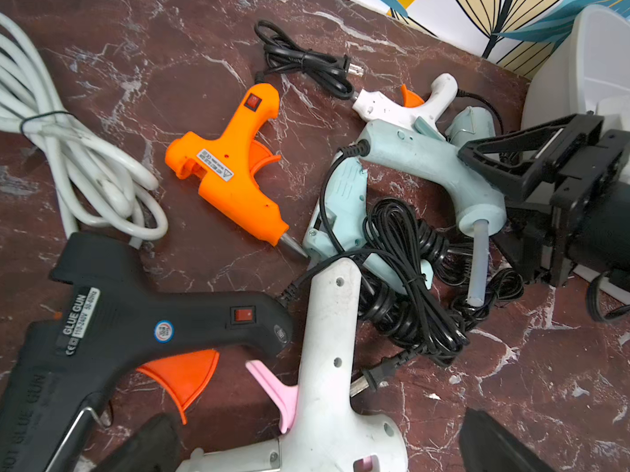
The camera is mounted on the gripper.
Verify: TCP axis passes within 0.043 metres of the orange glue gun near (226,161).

no

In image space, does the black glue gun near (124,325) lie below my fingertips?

no

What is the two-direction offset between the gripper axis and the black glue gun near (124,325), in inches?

left: 4.3 inches, then down: 0.8 inches

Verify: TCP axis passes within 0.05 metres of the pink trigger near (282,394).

no

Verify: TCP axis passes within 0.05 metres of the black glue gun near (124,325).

no

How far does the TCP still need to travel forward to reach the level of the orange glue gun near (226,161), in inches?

6.7 inches

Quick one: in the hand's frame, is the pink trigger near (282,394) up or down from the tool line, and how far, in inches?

down: 2.9 inches

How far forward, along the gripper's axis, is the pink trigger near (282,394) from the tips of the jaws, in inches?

2.8 inches

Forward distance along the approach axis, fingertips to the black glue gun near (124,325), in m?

0.070 metres

